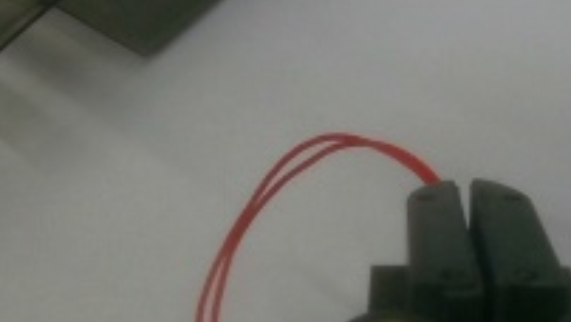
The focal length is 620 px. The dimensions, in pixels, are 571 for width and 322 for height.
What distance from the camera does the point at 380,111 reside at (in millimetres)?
196

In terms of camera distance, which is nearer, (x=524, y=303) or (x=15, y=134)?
(x=524, y=303)

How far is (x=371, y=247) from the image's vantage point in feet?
0.56

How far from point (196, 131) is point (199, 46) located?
0.04 metres

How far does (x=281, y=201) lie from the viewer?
18.7 cm

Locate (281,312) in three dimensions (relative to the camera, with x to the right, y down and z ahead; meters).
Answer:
(-0.001, 0.041, 0.166)

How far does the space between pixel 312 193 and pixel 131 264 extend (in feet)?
0.18

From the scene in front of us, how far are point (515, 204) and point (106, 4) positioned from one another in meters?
0.17

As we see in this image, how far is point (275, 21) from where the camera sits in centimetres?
23.4

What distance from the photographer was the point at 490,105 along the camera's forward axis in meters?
0.19

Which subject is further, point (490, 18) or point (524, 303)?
point (490, 18)

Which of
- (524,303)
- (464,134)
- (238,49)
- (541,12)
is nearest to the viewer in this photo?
(524,303)

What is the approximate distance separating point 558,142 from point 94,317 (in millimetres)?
142

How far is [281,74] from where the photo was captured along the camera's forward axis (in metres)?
0.22

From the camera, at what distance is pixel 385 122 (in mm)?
193

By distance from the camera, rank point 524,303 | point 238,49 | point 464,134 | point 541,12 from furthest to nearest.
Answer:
point 238,49
point 541,12
point 464,134
point 524,303

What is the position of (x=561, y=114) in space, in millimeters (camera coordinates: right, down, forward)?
(84, -15, 177)

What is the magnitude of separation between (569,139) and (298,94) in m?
0.09

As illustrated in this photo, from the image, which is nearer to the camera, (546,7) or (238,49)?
(546,7)

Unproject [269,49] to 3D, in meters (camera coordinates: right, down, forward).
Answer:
(-0.004, -0.040, 0.226)

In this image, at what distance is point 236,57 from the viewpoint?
22.7 cm

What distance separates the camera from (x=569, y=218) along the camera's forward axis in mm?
158
